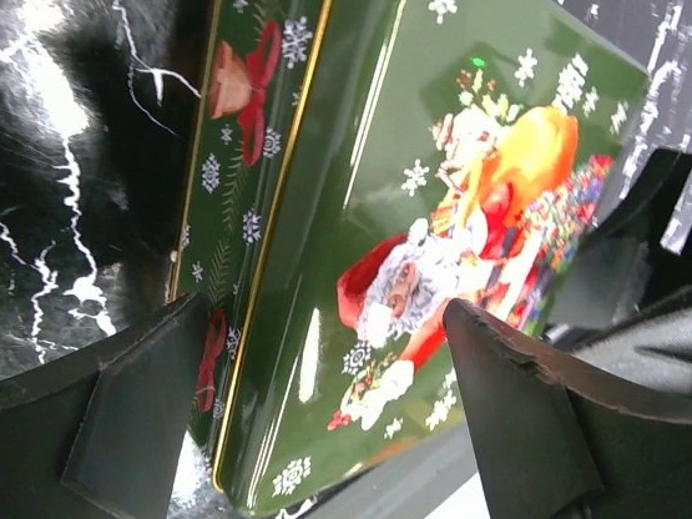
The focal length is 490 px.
**Tell me the distance from the viewpoint to the surface at (348, 121).
a. 0.149 m
b. 0.104 m**
b.

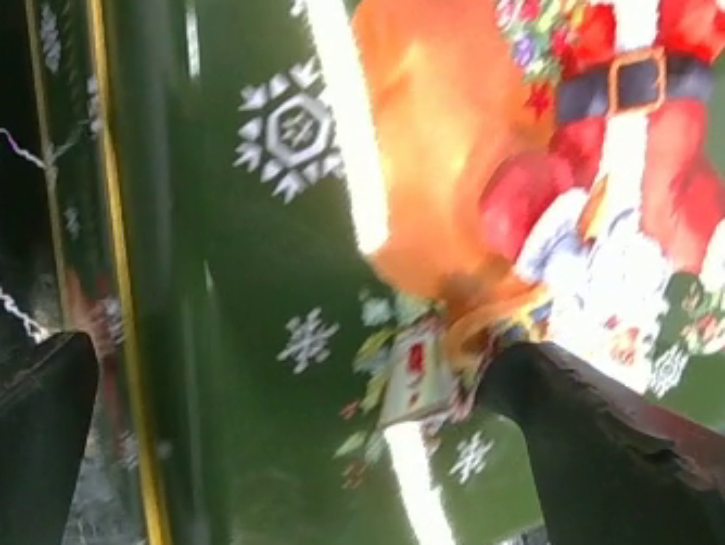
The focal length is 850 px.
**Tell me the distance from the viewpoint to the surface at (341, 64).
a. 0.059 m
b. 0.115 m**
b.

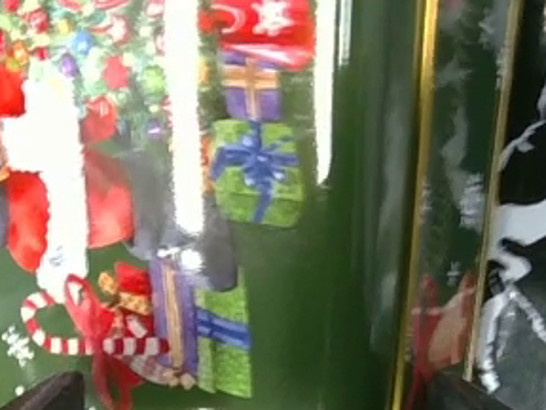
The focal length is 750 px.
**Tell me the distance from the viewpoint to the surface at (116, 122).
a. 0.072 m
b. 0.131 m**
b.

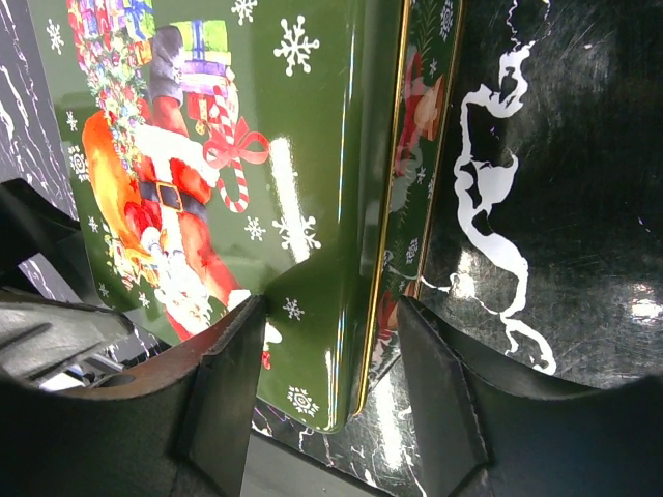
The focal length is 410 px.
**Tell me the distance from the viewpoint to the surface at (237, 390).
a. 0.107 m
b. 0.053 m**
a.

